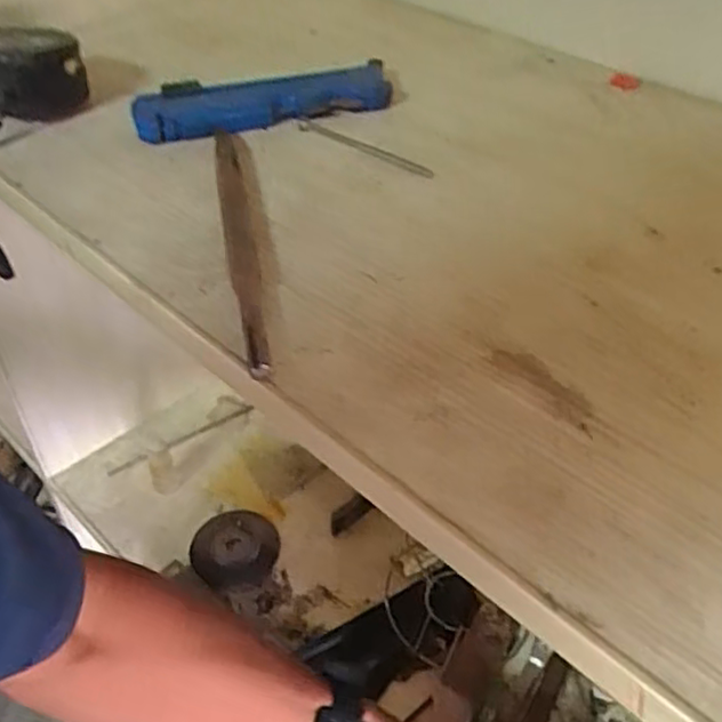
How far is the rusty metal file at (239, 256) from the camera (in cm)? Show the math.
Edge pixels: (219, 133), (264, 380)
Actual span ≈ 12.9 cm
Span in pixels = √((264 - 219)² + (380 - 133)²) = 251 px
Focal length ≈ 760 px
Distance = focal length × actual span / span in pixels = 760 × 12.9 / 251 = 39.1 cm
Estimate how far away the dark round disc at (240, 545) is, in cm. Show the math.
Edge pixels: (189, 550), (280, 550)
Actual span ≈ 9.4 cm
Span in pixels = 280 - 189 = 91 px
Distance = focal length × actual span / span in pixels = 760 × 9.4 / 91 = 78.5 cm
